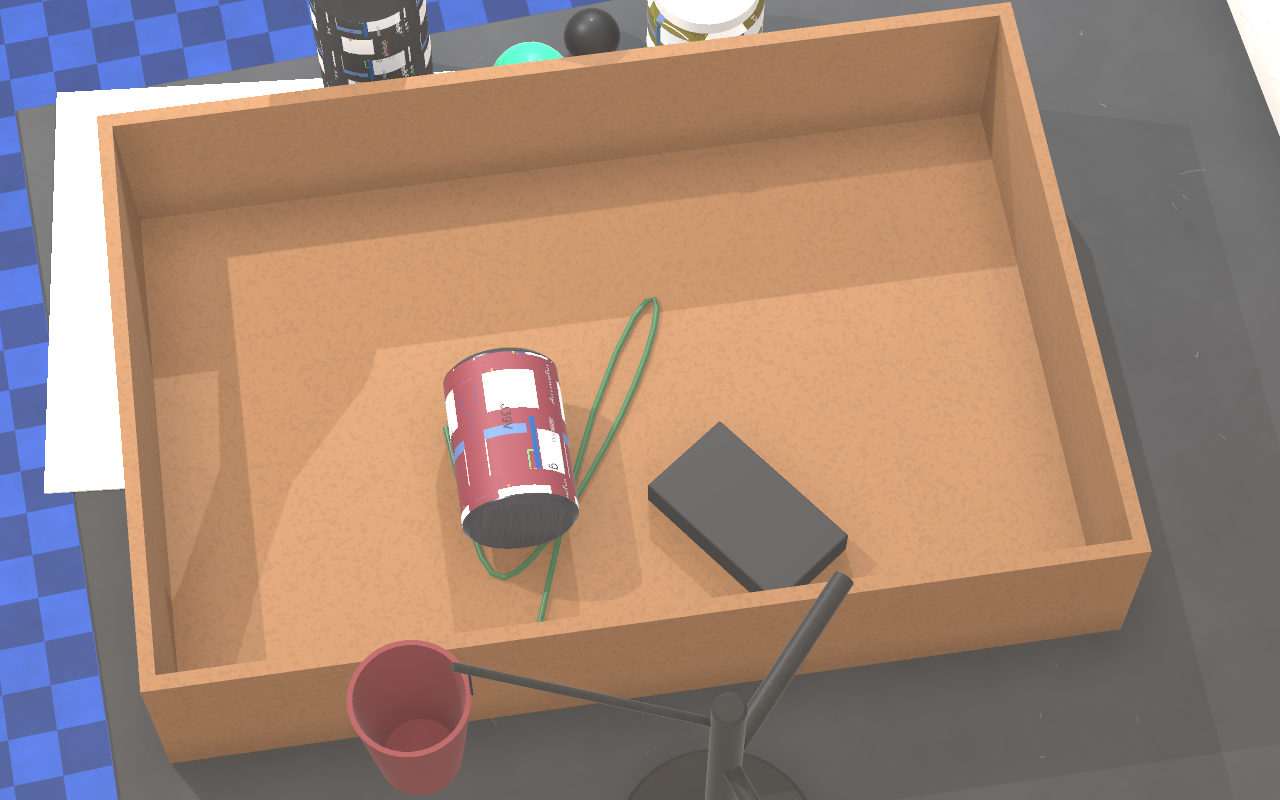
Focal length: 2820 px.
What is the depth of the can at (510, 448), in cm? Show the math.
Actual span ≈ 12.7 cm
Opposite edges: (496, 349), (524, 547)
Span in the image = √((524 − 496)² + (547 − 349)²) = 200 px
Depth = focal length × actual span ÷ span in the image = 2820 × 12.7 ÷ 200 = 179.1 cm
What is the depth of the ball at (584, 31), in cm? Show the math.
Actual span ≈ 3.9 cm
Opposite edges: (563, 34), (618, 27)
Span in the image = √((618 − 563)² + (34 − 27)²) = 55 px
Depth = focal length × actual span ÷ span in the image = 2820 × 3.9 ÷ 55 = 200.0 cm
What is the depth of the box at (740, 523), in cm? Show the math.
Actual span ≈ 6.9 cm
Opposite edges: (711, 556), (783, 478)
Span in the image = √((783 − 711)² + (556 − 478)²) = 106 px
Depth = focal length × actual span ÷ span in the image = 2820 × 6.9 ÷ 106 = 183.6 cm
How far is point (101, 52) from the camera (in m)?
3.007
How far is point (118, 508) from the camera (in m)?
1.821
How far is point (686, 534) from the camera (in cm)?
180.7
